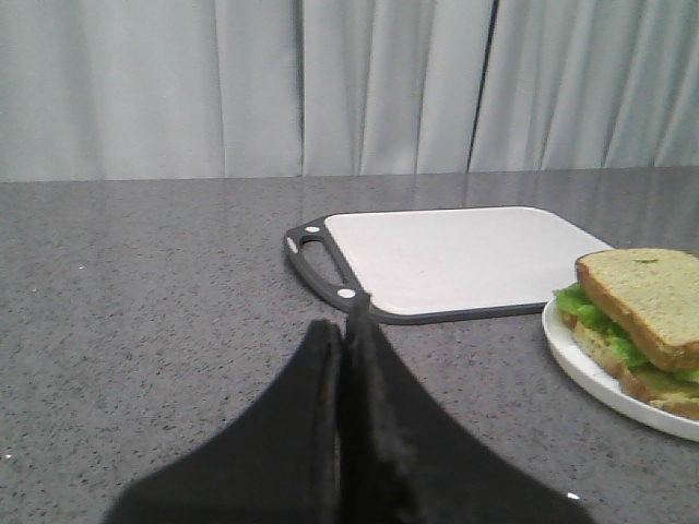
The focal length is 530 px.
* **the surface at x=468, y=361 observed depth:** 39.5 cm
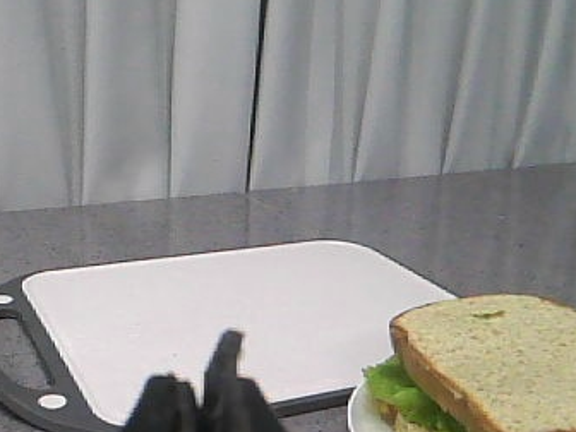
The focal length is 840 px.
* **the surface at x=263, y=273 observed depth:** 65.9 cm
